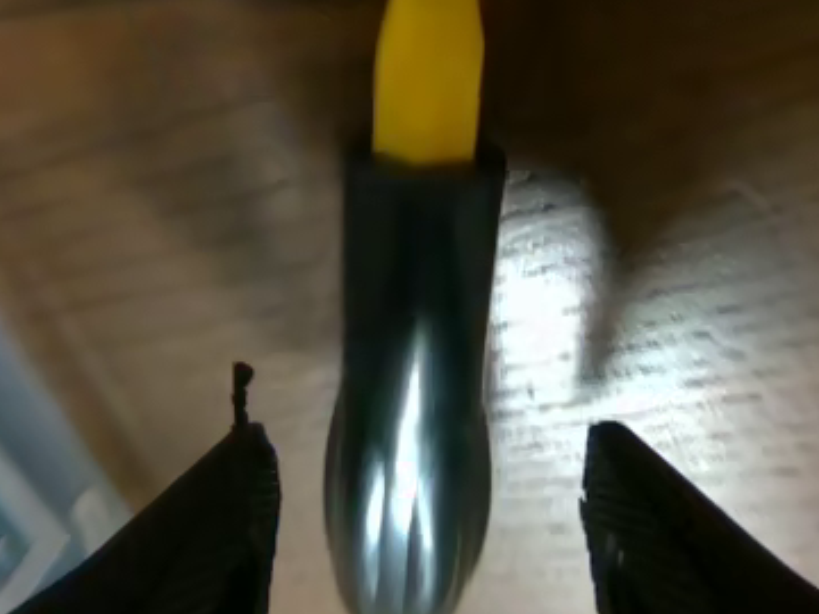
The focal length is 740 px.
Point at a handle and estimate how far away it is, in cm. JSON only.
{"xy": [424, 524], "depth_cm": 8.6}
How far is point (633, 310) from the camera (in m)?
0.10
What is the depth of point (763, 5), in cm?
7.7
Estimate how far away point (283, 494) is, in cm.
12.1
